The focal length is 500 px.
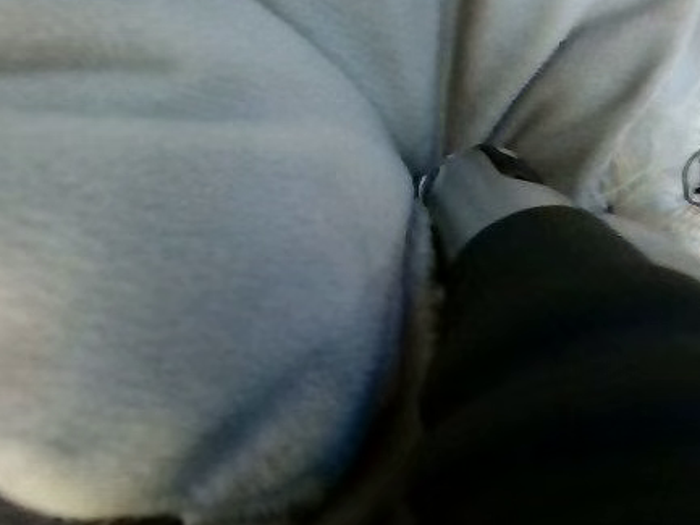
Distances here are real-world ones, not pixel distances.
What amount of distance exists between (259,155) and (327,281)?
18mm

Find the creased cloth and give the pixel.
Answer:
[112,167]

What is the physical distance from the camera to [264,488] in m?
0.060

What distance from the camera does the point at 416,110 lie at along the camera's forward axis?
81mm

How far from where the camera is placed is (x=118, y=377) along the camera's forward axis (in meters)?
0.054

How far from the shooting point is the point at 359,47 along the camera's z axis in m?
0.074

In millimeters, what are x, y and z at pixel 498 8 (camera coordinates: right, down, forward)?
(23, -40, 76)

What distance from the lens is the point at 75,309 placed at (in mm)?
53

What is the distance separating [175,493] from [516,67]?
78 millimetres

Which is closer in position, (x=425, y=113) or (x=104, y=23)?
(x=104, y=23)

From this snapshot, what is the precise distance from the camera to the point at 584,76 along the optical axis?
8.1 cm

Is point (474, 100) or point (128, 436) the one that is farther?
point (474, 100)

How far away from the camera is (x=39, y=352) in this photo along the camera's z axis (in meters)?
0.052

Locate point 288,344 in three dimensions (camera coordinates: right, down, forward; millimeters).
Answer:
(-8, 10, 61)

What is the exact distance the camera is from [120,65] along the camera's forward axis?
0.190 feet

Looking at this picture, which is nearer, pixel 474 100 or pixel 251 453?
pixel 251 453

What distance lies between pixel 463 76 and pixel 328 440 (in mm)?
60

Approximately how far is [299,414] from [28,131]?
4.6 cm
